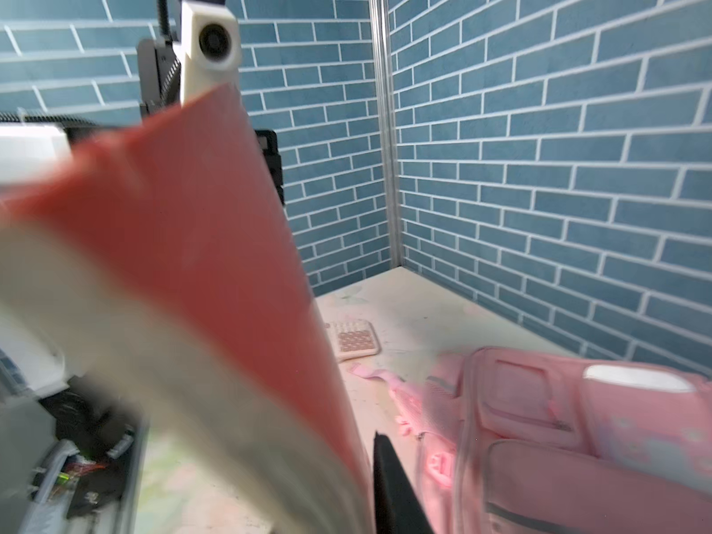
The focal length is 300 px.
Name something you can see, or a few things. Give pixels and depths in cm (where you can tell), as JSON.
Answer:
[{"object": "bag", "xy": [604, 438], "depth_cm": 34.6}, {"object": "pink calculator", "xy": [352, 340], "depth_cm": 62.5}, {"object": "blurred book", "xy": [198, 277]}]

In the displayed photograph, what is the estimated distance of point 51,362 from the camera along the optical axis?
0.375 meters

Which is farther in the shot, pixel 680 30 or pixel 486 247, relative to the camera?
pixel 486 247

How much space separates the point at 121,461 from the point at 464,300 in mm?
729

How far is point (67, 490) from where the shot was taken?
412 millimetres

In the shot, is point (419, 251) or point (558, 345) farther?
point (419, 251)

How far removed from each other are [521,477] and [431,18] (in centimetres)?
79.1

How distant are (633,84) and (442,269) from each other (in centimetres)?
51.0

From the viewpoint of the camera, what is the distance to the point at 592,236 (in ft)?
1.652

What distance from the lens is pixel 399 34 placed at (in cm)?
77.2

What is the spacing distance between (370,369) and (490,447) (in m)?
0.263

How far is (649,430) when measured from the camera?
35.1 centimetres

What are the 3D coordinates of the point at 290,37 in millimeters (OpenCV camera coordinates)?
(-155, -504, 723)

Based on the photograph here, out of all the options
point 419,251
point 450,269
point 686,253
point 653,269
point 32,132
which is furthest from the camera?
point 419,251

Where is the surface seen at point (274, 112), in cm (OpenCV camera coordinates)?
(-20.1, -35.4, 74.6)

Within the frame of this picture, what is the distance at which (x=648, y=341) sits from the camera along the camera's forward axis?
0.471m

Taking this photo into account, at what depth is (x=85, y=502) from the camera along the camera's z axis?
38.9 cm

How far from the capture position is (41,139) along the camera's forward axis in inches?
10.82
